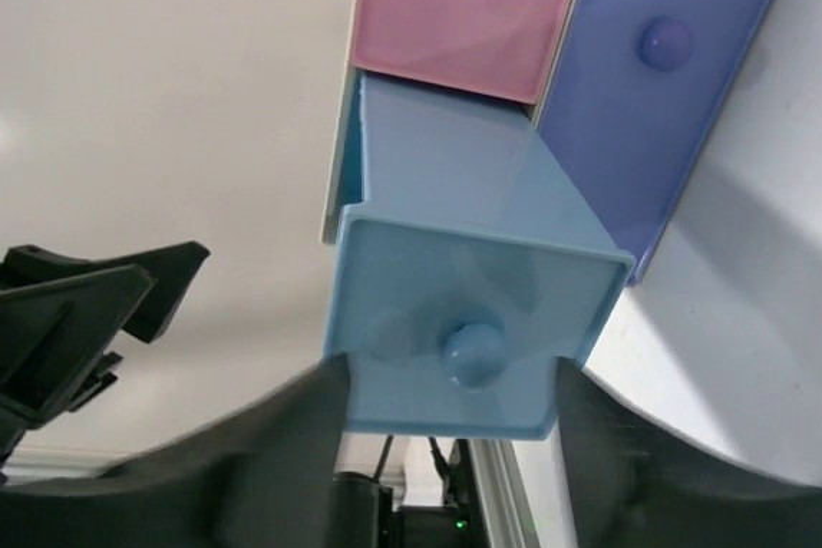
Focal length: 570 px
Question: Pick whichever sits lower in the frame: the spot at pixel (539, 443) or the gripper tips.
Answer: the spot at pixel (539, 443)

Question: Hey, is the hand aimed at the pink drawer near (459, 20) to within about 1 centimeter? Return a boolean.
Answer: false

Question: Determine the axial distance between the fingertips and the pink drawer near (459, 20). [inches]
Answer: 5.2 inches

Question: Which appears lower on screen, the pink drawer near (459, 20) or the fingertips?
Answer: the fingertips

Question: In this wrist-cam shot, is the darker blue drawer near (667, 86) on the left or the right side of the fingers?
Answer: right

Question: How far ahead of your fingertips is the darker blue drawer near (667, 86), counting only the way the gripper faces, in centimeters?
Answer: 13.6 centimeters

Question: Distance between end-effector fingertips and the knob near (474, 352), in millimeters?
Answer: 8 millimeters

